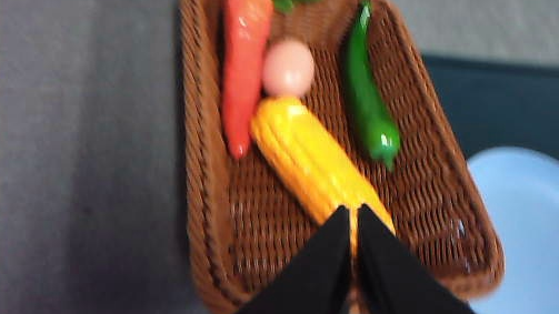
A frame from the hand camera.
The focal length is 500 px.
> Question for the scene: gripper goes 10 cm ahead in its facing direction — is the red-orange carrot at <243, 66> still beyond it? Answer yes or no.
Yes
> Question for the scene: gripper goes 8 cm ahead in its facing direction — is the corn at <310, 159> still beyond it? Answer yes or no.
Yes
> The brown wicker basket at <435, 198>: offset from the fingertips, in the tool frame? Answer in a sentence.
Using the gripper's own axes, the move from the fingertips to the brown wicker basket at <435, 198> is 2.3 in right, 5.2 in down and 8.7 in forward.
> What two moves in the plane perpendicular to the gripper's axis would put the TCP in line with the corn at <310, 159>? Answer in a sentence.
The alignment correction needed for the corn at <310, 159> in the gripper's frame is 1.2 in left and 3.3 in down.
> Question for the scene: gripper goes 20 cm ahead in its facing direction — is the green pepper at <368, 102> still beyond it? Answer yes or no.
Yes
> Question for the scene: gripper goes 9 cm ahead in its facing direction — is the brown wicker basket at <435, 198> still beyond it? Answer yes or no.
Yes
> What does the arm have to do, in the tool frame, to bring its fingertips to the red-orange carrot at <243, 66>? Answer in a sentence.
Using the gripper's own axes, the move from the fingertips to the red-orange carrot at <243, 66> is 3.3 in left, 1.6 in down and 10.1 in forward.
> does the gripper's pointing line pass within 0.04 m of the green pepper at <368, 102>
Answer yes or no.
No
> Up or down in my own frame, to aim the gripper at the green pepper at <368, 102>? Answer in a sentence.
For pointing at the green pepper at <368, 102>, the required vertical shift in the end effector's frame is down.
